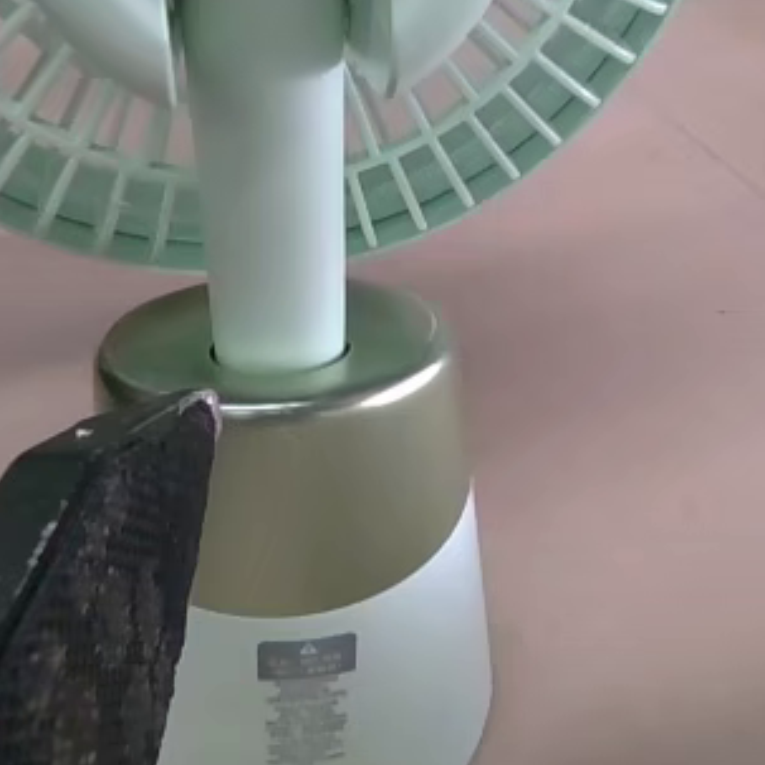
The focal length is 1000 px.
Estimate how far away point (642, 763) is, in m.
0.20
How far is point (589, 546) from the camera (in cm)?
24.2
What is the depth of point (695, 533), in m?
0.25
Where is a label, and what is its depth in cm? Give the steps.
Position in the image: (306, 672)
Endpoints: (268, 722), (347, 722)
Apparent size = 347 - 268 = 79 px
Real size ≈ 1.3 cm
Depth = focal length · real size / apparent size = 1000 · 1.3 / 79 = 16.5 cm
